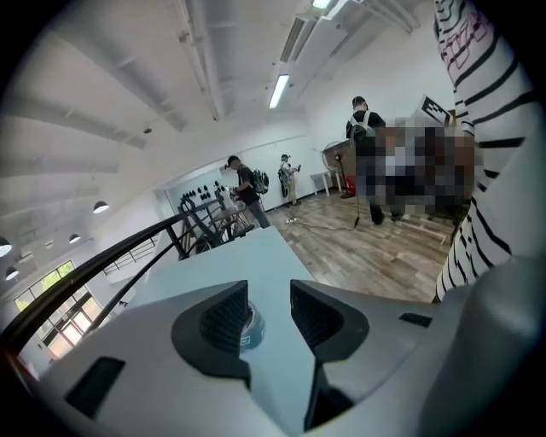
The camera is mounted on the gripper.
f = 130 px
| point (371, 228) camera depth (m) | 1.57 |
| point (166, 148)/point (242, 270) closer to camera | point (242, 270) |
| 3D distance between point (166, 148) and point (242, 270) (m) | 5.27 |
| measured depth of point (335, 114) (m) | 2.83 |
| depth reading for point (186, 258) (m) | 1.20 |
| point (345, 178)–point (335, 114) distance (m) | 1.87 |
